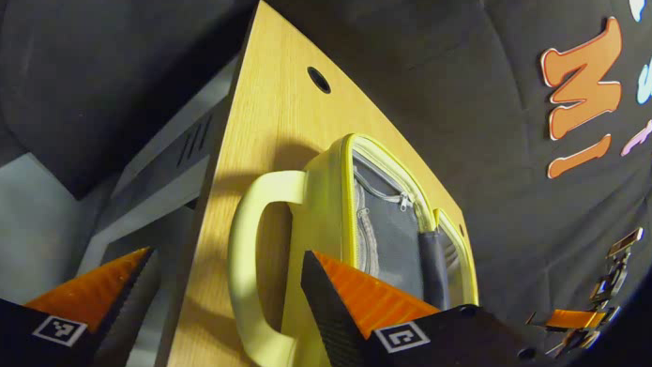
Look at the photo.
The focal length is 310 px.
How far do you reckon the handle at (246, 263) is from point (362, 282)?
6.1 cm
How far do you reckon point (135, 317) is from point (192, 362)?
7.7 cm
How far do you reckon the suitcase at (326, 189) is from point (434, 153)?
72.4 cm
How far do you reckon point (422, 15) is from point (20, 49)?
72.4 cm
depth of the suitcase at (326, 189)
21.3 cm
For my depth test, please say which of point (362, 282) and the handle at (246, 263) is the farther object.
The handle at (246, 263)
